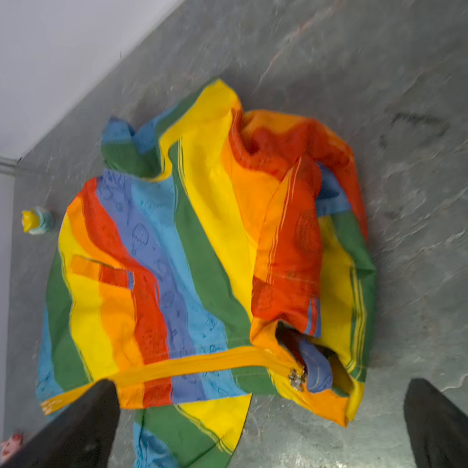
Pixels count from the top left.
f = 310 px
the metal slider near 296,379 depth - 18.7 cm
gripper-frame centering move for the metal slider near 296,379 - 2.4 cm to the right, 7.7 cm down
